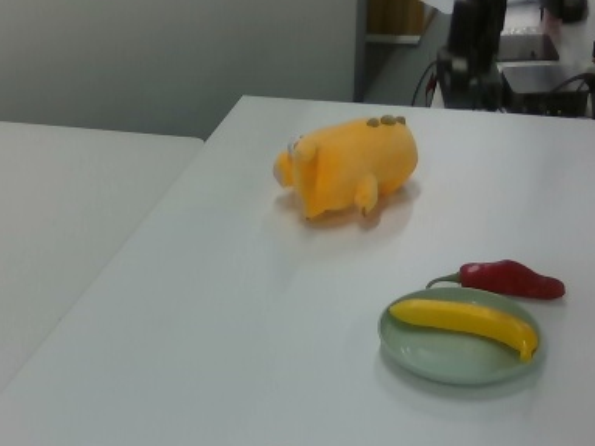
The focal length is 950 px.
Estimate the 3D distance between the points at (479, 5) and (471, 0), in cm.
1.0
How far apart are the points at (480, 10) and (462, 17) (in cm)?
3.3
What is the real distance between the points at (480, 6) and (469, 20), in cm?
3.3
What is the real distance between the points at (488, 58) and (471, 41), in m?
0.12
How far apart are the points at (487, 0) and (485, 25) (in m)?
0.03
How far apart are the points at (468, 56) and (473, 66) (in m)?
0.02
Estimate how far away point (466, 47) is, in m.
1.05
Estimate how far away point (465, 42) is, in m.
1.05
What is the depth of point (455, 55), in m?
1.09
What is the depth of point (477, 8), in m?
1.06
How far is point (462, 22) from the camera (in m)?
1.05
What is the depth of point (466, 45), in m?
1.05
